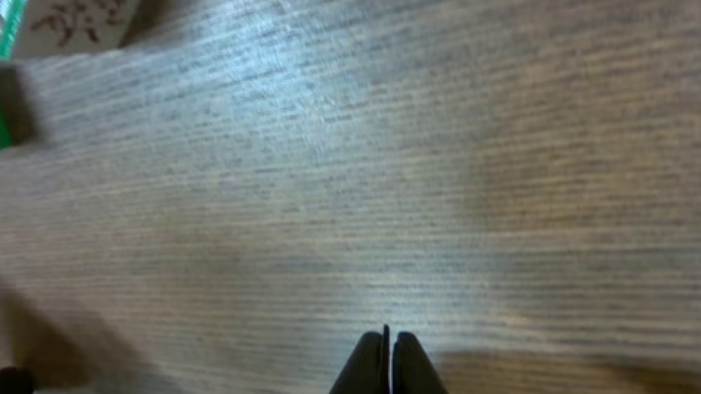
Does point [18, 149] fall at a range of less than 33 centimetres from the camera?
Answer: yes
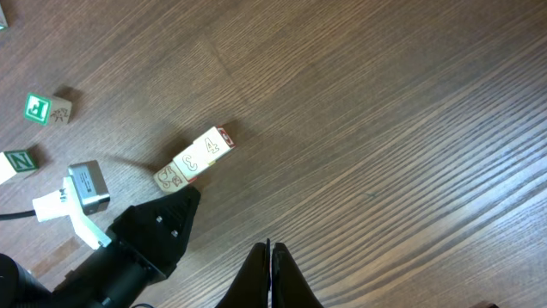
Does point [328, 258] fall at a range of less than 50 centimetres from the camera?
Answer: yes
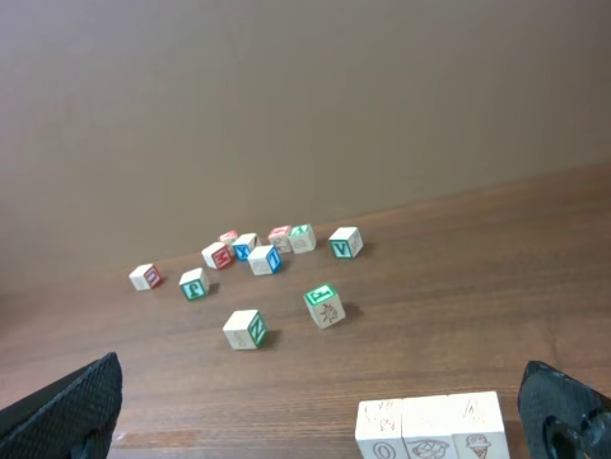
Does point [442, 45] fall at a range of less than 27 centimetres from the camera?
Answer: no
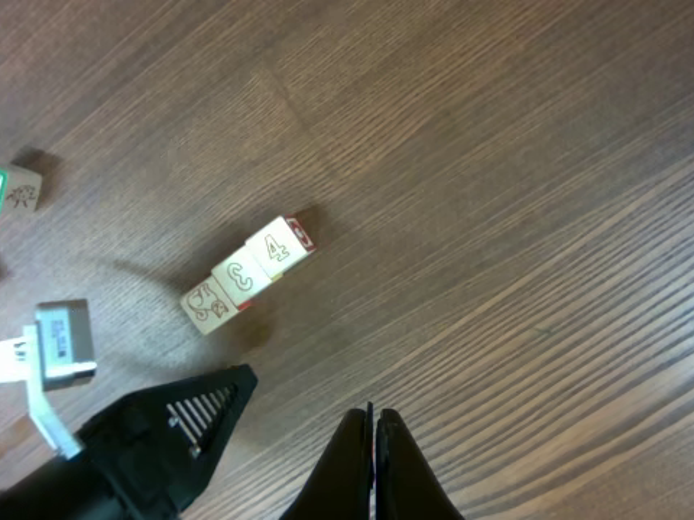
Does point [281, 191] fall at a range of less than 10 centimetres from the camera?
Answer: no
